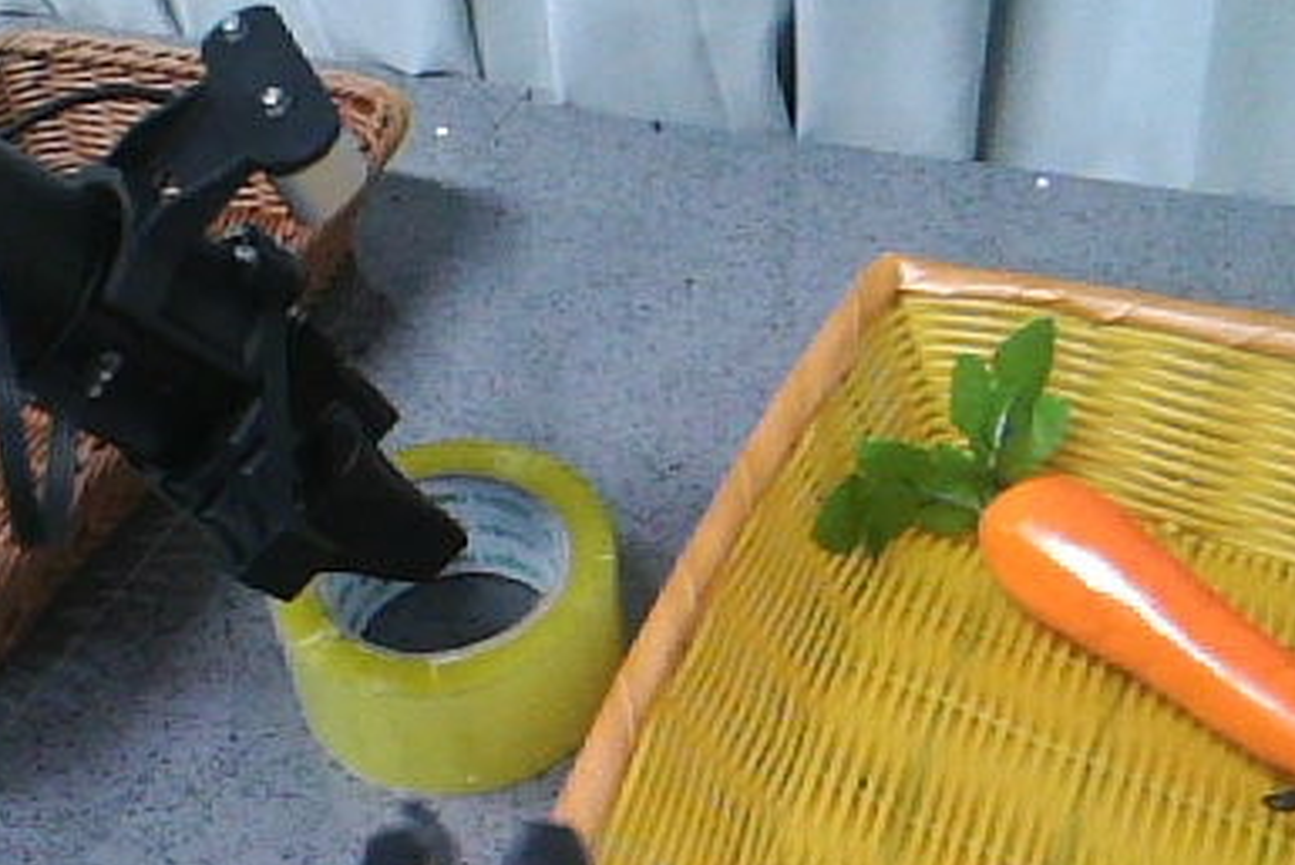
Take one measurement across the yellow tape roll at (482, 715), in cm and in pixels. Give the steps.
Real size ≈ 11.8 cm
Opposite edges: (353, 768), (584, 479)
Size in the image = √((584 - 353)² + (768 - 479)²) = 370 px
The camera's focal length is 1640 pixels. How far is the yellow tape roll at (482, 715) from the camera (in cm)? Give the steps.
Depth = focal length · real size / size in the image = 1640 · 11.8 / 370 = 52.3 cm
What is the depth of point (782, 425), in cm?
51.2
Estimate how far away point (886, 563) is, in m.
0.529
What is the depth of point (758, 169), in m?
0.720
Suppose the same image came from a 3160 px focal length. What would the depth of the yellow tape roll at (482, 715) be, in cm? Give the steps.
Depth = focal length · real size / size in the image = 3160 · 11.8 / 370 = 100.8 cm
